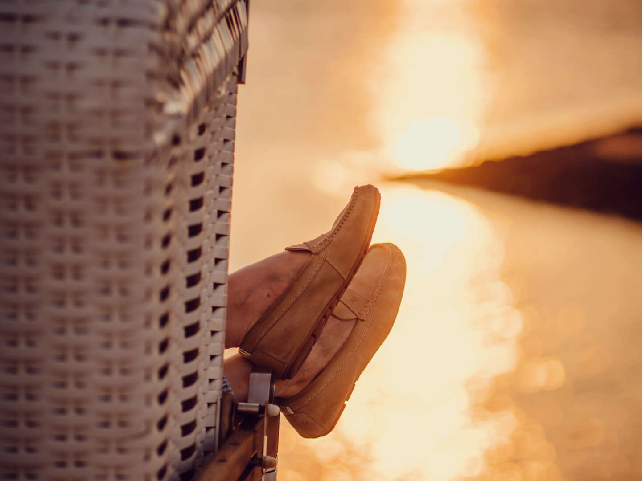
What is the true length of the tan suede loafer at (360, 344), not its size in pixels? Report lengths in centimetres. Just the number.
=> 26
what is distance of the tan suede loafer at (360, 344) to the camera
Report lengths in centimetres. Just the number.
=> 112
